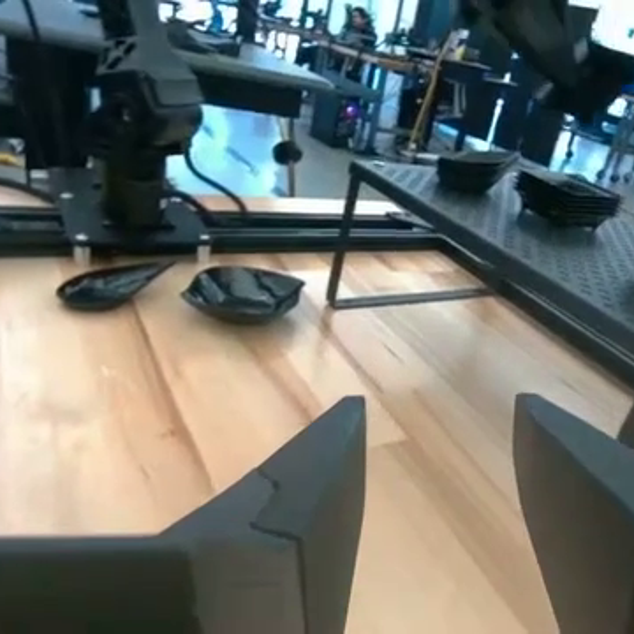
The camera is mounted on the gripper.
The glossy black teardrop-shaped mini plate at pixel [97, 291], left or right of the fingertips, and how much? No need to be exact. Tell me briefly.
Approximately 24cm to the left.
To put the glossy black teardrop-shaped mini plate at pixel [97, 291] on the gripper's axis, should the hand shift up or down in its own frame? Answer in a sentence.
For pointing at the glossy black teardrop-shaped mini plate at pixel [97, 291], the required vertical shift in the gripper's own frame is down.
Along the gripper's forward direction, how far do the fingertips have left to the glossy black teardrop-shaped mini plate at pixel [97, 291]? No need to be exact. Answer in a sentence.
The glossy black teardrop-shaped mini plate at pixel [97, 291] is 33cm ahead.
